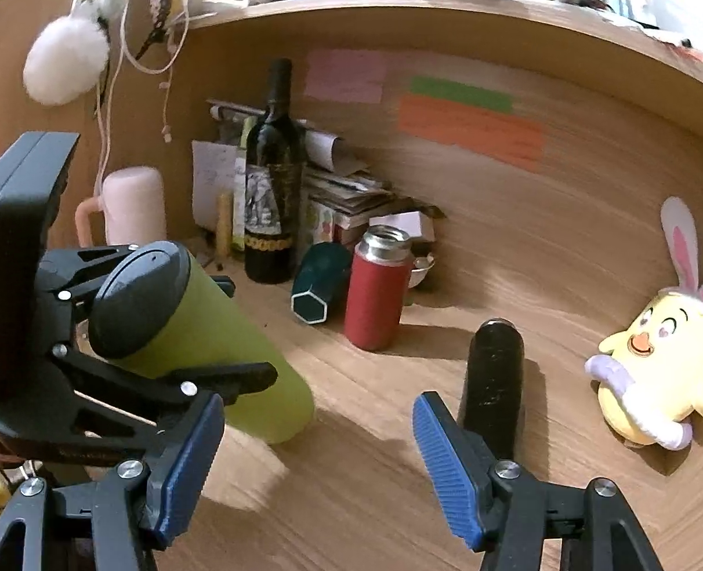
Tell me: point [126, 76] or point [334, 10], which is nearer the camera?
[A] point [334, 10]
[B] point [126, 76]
[A]

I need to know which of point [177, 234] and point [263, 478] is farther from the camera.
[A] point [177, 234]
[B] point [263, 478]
[A]

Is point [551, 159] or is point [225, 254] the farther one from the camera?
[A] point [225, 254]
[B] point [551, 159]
[A]

